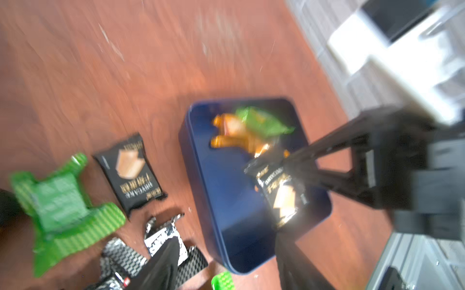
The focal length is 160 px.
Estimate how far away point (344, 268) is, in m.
0.298
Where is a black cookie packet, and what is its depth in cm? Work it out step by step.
Location: (123, 161)
Opposite edges: (116, 144), (147, 202)
Apparent size = √((147 - 116)² + (202 - 144)²) = 66 px
Real size ≈ 7.5 cm
Distance from the camera = focal length × real size / apparent size = 160 × 7.5 / 66 = 18.2 cm
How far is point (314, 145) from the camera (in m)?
0.181
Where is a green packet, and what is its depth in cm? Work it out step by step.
Location: (260, 122)
Opposite edges: (237, 109), (283, 134)
Apparent size = √((283 - 237)² + (134 - 109)²) = 52 px
Real size ≈ 8.6 cm
Distance from the camera = focal length × real size / apparent size = 160 × 8.6 / 52 = 26.5 cm
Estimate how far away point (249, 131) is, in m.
0.262
